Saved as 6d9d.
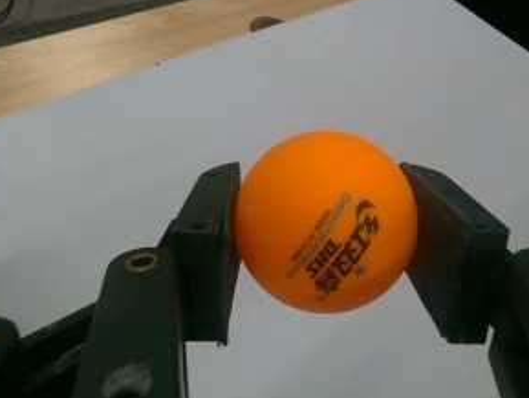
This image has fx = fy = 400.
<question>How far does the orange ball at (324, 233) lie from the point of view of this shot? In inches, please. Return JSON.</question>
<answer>{"answer_in": 3.2}</answer>
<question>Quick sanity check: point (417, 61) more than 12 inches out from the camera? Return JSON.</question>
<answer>{"answer": true}</answer>
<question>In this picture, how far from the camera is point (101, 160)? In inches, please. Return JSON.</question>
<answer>{"answer_in": 11.3}</answer>
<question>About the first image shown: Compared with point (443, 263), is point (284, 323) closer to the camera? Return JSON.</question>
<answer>{"answer": false}</answer>
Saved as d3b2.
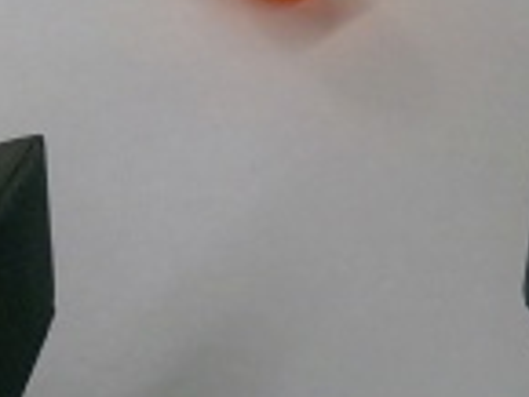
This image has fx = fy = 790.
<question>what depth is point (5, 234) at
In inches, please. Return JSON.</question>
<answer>{"answer_in": 3.2}</answer>
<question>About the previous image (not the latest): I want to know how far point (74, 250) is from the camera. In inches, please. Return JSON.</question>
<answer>{"answer_in": 9.8}</answer>
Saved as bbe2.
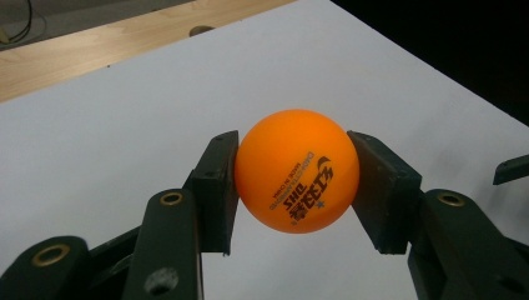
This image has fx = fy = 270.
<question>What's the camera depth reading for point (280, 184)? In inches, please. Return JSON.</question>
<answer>{"answer_in": 3.2}</answer>
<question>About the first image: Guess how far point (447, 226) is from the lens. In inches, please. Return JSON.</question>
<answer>{"answer_in": 3.1}</answer>
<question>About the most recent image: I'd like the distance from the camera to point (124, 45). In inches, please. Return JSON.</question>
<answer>{"answer_in": 14.0}</answer>
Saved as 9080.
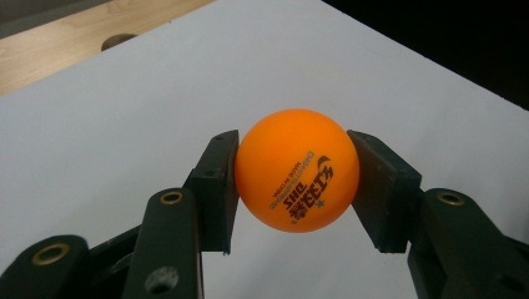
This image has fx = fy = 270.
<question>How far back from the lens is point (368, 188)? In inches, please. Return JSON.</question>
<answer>{"answer_in": 3.4}</answer>
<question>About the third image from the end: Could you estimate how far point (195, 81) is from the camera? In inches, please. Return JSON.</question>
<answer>{"answer_in": 8.0}</answer>
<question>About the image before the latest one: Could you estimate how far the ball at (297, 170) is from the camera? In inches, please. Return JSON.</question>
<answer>{"answer_in": 3.2}</answer>
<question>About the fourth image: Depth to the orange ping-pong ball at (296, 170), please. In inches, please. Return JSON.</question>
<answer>{"answer_in": 3.2}</answer>
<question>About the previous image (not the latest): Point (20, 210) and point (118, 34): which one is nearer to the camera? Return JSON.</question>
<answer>{"answer": "point (20, 210)"}</answer>
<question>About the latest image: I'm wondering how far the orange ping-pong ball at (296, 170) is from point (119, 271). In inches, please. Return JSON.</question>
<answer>{"answer_in": 2.1}</answer>
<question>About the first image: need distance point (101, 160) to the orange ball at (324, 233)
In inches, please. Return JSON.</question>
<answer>{"answer_in": 9.7}</answer>
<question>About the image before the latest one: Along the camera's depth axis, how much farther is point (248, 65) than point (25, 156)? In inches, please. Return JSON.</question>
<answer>{"answer_in": 4.7}</answer>
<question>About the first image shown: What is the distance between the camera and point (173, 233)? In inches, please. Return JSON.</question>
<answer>{"answer_in": 3.0}</answer>
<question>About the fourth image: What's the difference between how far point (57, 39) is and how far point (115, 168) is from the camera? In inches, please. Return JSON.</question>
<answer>{"answer_in": 3.7}</answer>
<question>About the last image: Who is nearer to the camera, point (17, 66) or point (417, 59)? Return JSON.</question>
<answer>{"answer": "point (17, 66)"}</answer>
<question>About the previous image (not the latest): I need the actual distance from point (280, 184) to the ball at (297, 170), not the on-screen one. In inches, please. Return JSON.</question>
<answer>{"answer_in": 0.3}</answer>
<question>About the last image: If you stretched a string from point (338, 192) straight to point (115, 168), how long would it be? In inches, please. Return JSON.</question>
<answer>{"answer_in": 6.9}</answer>
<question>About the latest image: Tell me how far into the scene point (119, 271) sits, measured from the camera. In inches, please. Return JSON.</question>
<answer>{"answer_in": 2.5}</answer>
